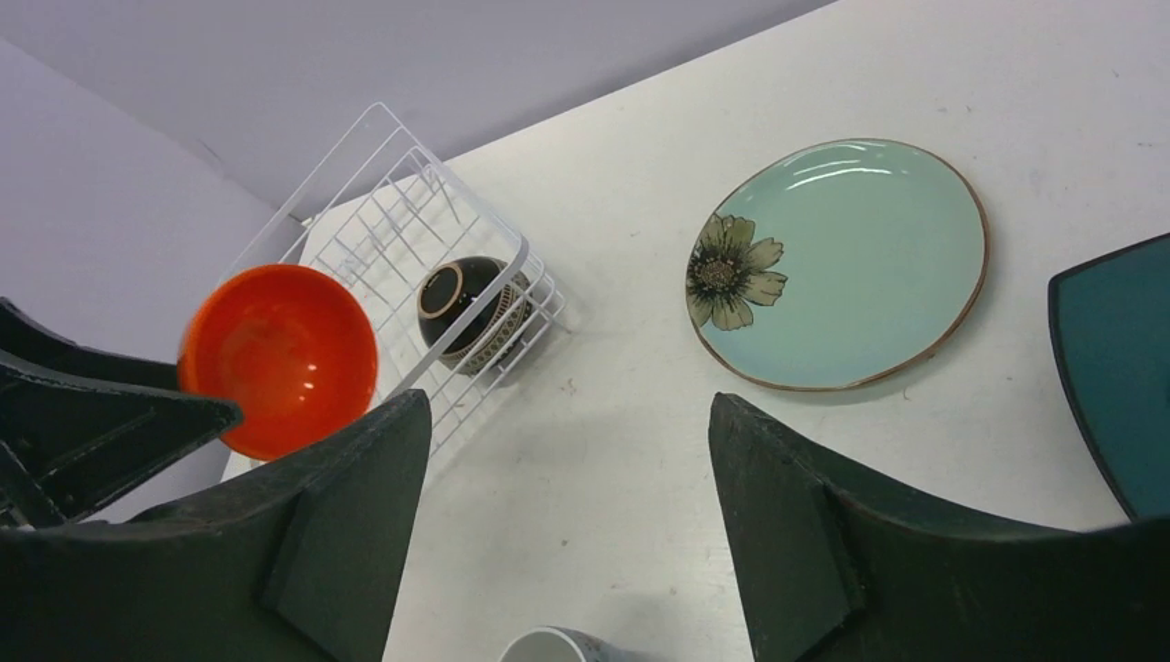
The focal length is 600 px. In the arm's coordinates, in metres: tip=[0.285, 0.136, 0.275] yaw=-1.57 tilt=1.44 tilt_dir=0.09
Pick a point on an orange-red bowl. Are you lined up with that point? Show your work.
Orange-red bowl: pixel (278, 355)
Where the gripper would land if lowered vertically: (826, 564)
Error right in the image ≈ -0.227 m
Error up in the image ≈ 0.100 m
Image right, in the arm's axes = (cos(yaw), sin(yaw)) = (cos(-1.57), sin(-1.57)) = (0.001, -1.000)
Image up, in the arm's axes = (-sin(yaw), cos(yaw)) = (1.000, 0.001)
Move = error right × image right + error up × image up = -0.227 × (0.001, -1.000) + 0.100 × (1.000, 0.001) = (0.100, 0.227) m
Goal = tip + move = (0.285, 0.136) + (0.100, 0.227) = (0.385, 0.363) m
Distance to move = √(0.100² + 0.227²) = 0.248 m
Lined up (within 0.02 m)? 0.248 ≥ 0.02, so no
